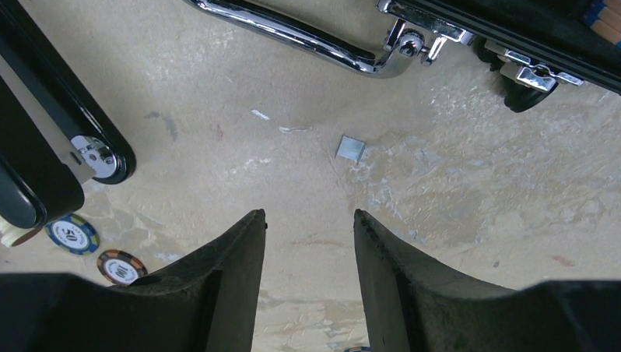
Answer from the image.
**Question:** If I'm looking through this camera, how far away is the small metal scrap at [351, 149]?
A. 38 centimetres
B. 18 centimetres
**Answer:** B

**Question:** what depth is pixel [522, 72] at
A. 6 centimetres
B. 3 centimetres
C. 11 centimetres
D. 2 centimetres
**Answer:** C

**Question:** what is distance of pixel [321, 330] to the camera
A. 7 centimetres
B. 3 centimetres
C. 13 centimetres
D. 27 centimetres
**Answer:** D

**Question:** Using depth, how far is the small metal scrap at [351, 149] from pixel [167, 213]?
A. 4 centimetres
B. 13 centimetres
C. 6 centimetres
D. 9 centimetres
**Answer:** B

